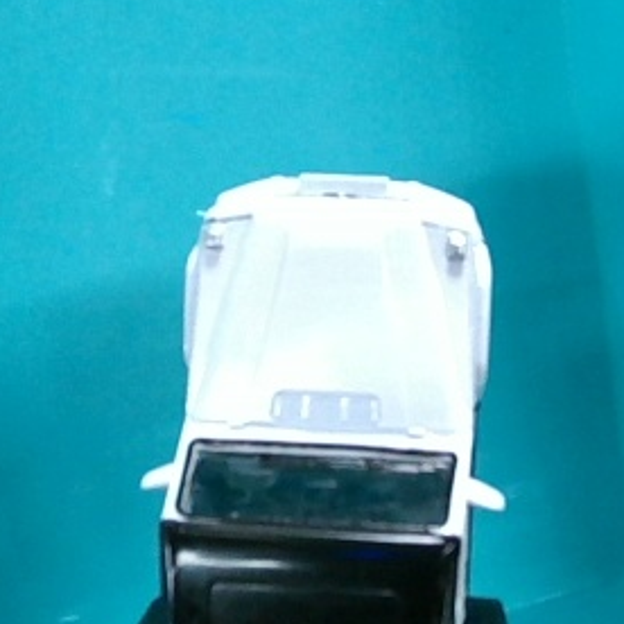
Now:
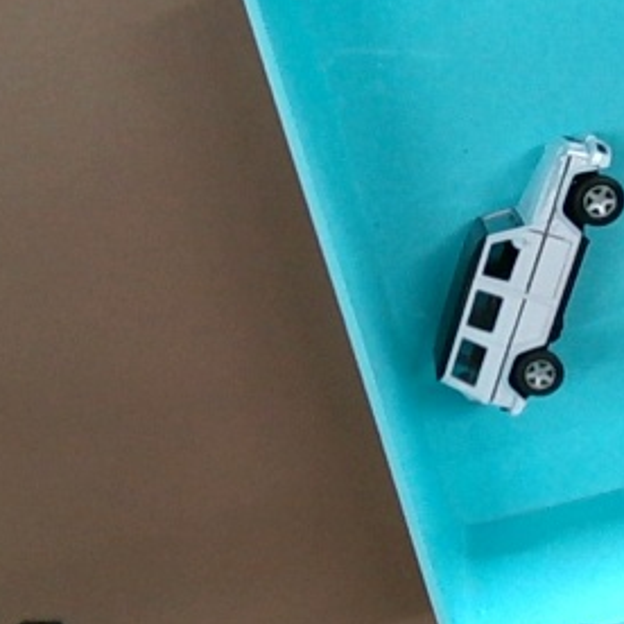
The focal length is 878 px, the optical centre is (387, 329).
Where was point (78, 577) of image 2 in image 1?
out of view
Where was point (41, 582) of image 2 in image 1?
out of view
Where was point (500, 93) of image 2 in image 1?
[36, 25]
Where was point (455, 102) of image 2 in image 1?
out of view
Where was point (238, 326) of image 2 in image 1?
out of view
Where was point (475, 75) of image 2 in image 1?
out of view
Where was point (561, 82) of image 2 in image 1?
[148, 16]
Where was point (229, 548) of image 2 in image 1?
out of view
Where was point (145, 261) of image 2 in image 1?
out of view
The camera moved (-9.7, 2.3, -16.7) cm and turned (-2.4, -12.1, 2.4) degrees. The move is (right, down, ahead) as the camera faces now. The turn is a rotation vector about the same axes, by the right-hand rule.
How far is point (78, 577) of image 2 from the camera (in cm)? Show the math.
Match in image 1: out of view, so can't triangulate
Depth by eye ≈ 46.9 cm
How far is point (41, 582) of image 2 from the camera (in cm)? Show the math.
Match in image 1: out of view, so can't triangulate
Depth by eye ≈ 47.0 cm
